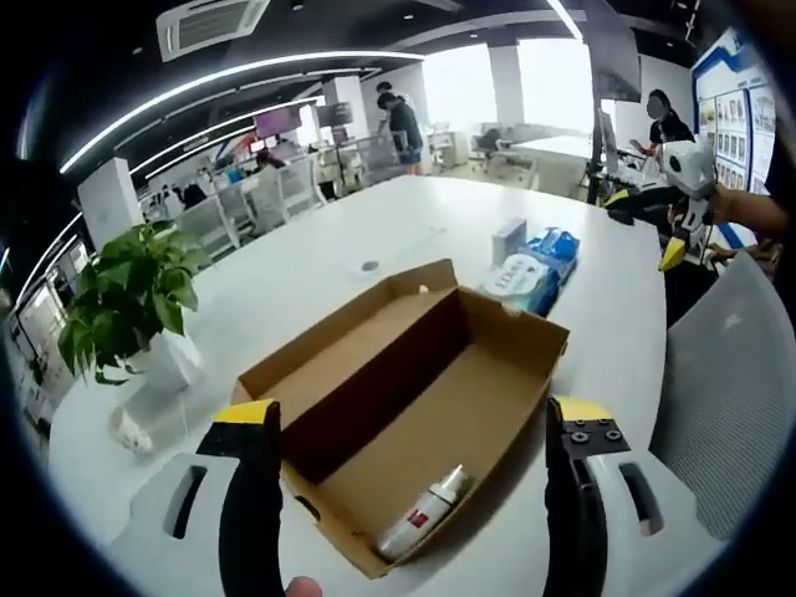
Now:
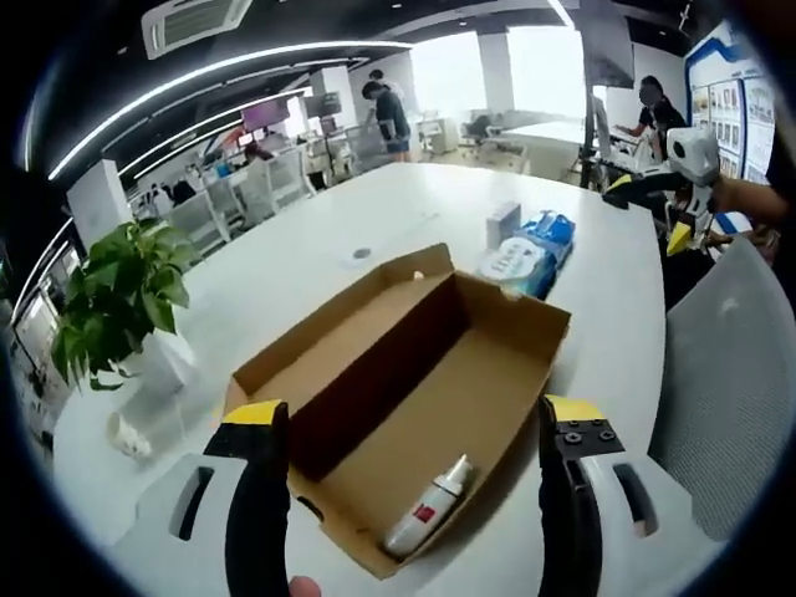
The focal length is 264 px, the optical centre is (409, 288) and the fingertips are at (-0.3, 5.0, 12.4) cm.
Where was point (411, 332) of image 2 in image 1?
[413, 345]
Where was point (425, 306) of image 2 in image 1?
[429, 320]
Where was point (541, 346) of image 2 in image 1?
[539, 362]
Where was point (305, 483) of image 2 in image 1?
[304, 484]
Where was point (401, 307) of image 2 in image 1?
[404, 321]
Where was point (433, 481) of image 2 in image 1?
[428, 489]
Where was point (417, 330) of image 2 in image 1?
[420, 343]
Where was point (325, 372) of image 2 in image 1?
[328, 380]
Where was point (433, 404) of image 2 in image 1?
[433, 415]
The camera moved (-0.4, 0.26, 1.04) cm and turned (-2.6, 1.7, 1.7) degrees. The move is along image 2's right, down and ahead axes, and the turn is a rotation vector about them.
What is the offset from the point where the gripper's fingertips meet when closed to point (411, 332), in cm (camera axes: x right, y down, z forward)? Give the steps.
In image 1: (413, 345)
Lens distortion: small
Corrected for the turn = (413, 345) rotated by (2.6, -1.7, -1.7) degrees = (407, 333)
Shift in x = 407 - 411 = -4 px, too small to triangulate
Depth by eye ≈ 28.7 cm
Right of the camera = (x - centre x) · depth / focal length = (411 - 409) · 28.7 / 264 = 0.2 cm
Down from the camera = (y - centre y) · depth / focal length = (332 - 288) · 28.7 / 264 = 4.8 cm
Offset = (right, down, depth) - fingertips = (0.2, 4.8, 28.7) - (-0.3, 5.0, 12.4) = (0.5, -0.2, 16.3) cm
Between the fingers? no
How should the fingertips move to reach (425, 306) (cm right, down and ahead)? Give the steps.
In image 1: (429, 320)
Lens distortion: small
Corrected for the turn = (429, 320) rotated by (2.6, -1.7, -1.7) degrees = (422, 307)
Shift in x = 422 - 425 = -3 px, too small to triangulate
Depth by eye ≈ 29.6 cm
Right of the camera = (x - centre x) · depth / focal length = (425 - 409) · 29.6 / 264 = 1.8 cm
Down from the camera = (y - centre y) · depth / focal length = (306 - 288) · 29.6 / 264 = 2.0 cm
Offset = (right, down, depth) - fingertips = (1.8, 2.0, 29.6) - (-0.3, 5.0, 12.4) = (2.1, -3.0, 17.2) cm
Between the fingers? no
